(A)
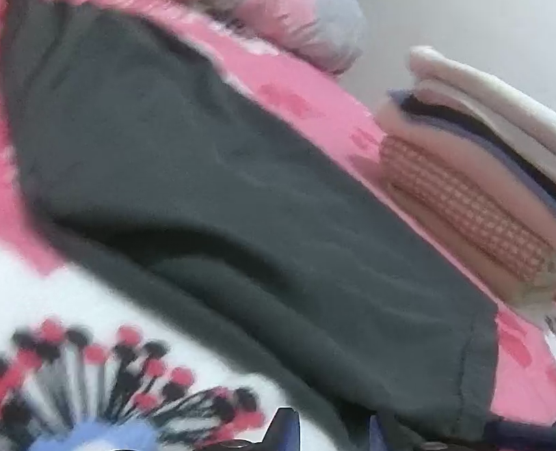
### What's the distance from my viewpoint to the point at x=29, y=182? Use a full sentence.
From the lens, the point at x=29, y=182 is about 22.4 cm away.

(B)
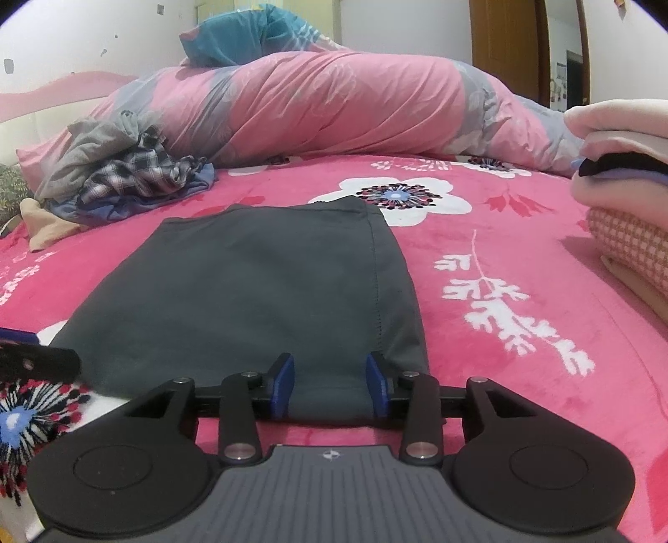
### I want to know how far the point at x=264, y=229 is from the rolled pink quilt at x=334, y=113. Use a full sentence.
As the crow flies, the point at x=264, y=229 to the rolled pink quilt at x=334, y=113 is 47.7 cm.

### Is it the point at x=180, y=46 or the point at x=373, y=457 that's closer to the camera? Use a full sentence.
For the point at x=180, y=46 versus the point at x=373, y=457, closer to the camera is the point at x=373, y=457.

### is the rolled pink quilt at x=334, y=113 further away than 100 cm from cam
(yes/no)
No.

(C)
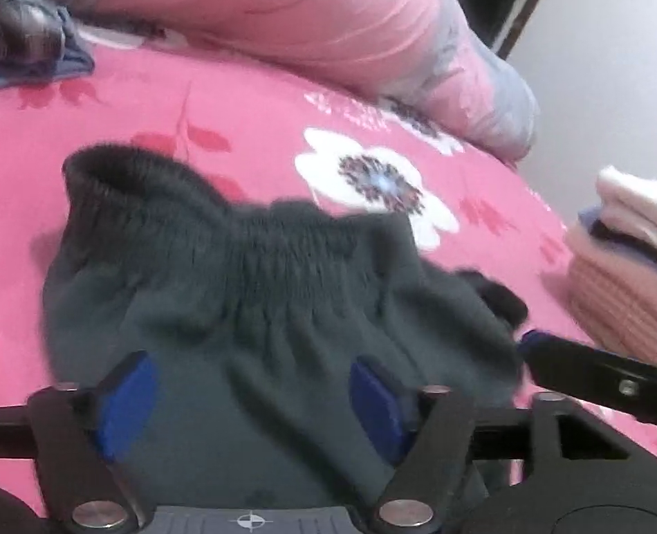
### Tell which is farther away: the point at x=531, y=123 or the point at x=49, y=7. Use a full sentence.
Depth comparison of the point at x=531, y=123 and the point at x=49, y=7: the farther is the point at x=531, y=123.

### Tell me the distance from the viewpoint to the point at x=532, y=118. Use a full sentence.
The estimated depth of the point at x=532, y=118 from the camera is 115.0 cm.

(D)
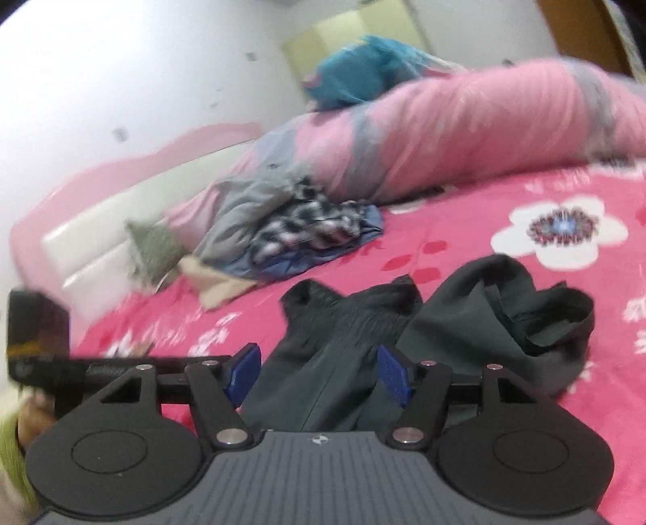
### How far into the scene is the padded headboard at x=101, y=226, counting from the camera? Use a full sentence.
In camera coordinates, the padded headboard at x=101, y=226 has a depth of 90.5 cm.

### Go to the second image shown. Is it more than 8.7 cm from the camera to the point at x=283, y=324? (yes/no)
Yes.

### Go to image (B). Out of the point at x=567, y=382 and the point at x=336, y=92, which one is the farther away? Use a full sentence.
Comparing how far the point at x=567, y=382 and the point at x=336, y=92 are from the camera, the farther is the point at x=336, y=92.

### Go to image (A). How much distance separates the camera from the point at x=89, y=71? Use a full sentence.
Measured from the camera, the point at x=89, y=71 is 34.2 cm away.

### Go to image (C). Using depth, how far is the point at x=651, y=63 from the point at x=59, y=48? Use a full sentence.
Measured point to point, the point at x=651, y=63 and the point at x=59, y=48 are 181.0 cm apart.

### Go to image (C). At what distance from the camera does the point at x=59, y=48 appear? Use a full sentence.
Looking through the camera, the point at x=59, y=48 is about 39.6 cm away.

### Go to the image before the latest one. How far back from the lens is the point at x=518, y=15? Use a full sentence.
The estimated depth of the point at x=518, y=15 from the camera is 201.1 cm.

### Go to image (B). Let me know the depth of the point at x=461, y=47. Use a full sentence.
The z-distance from the camera to the point at x=461, y=47 is 162.4 cm.

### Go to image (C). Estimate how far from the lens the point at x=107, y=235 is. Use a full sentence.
The camera is separated from the point at x=107, y=235 by 22.5 cm.

